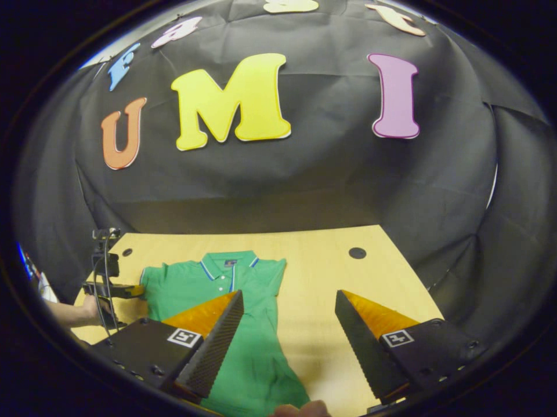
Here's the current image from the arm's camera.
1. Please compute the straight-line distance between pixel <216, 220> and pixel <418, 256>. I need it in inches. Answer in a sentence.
Between pixel <216, 220> and pixel <418, 256>, the distance is 31.5 in.
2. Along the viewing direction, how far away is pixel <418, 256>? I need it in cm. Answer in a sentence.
In this image, the depth of pixel <418, 256> is roughly 57.0 cm.
